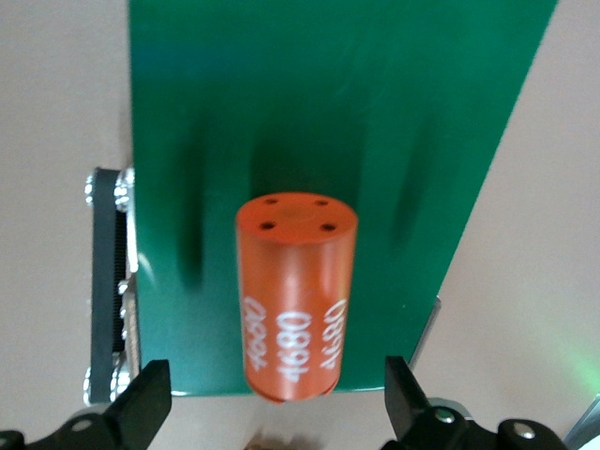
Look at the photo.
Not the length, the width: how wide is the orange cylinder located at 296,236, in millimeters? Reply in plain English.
Measured across, the orange cylinder located at 296,236 comes to 40 mm.
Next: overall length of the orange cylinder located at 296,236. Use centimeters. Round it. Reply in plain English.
End to end, the orange cylinder located at 296,236 spans about 8 cm.
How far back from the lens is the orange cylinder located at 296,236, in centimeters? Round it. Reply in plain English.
In this image, the depth of the orange cylinder located at 296,236 is roughly 12 cm.
